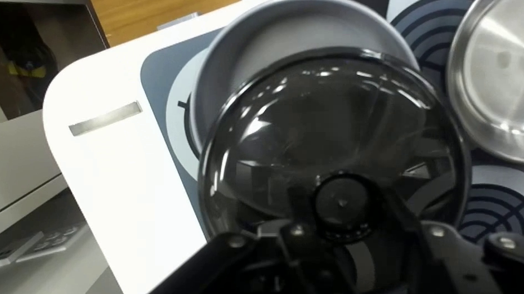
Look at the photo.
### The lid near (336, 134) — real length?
108mm

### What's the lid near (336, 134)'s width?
76mm

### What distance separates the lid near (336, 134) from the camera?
167mm

